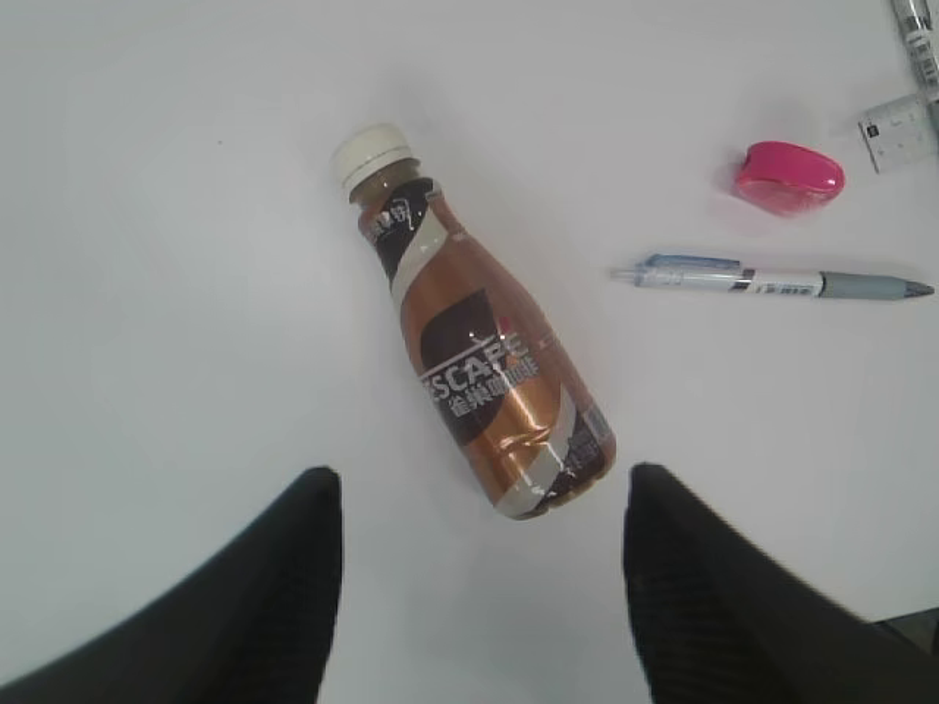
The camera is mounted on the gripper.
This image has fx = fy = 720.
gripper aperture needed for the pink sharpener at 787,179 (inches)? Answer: roughly 1.5 in
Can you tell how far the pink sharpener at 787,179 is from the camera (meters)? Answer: The camera is 0.306 m from the pink sharpener at 787,179.
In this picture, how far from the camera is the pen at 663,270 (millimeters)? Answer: The pen at 663,270 sits about 323 mm away.
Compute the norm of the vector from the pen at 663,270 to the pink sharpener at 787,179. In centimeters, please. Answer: 6.2 cm or so.
